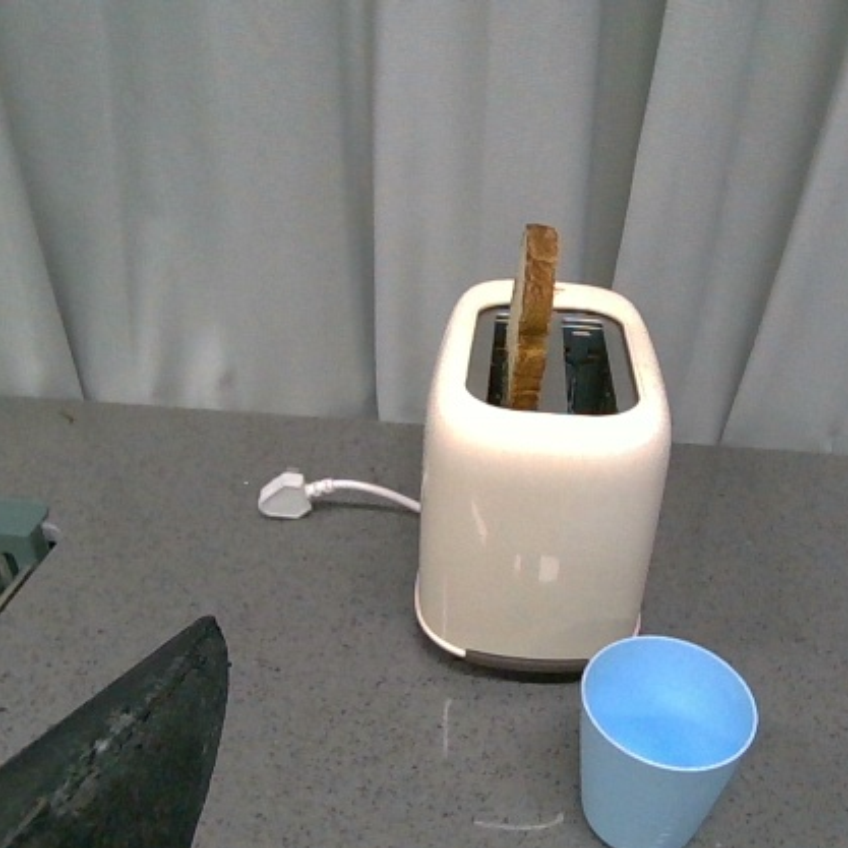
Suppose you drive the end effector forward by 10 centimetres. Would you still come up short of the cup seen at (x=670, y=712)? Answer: yes
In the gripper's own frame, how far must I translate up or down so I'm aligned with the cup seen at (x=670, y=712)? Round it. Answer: down: 23 centimetres
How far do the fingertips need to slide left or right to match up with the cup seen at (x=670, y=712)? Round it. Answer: right: 8 centimetres
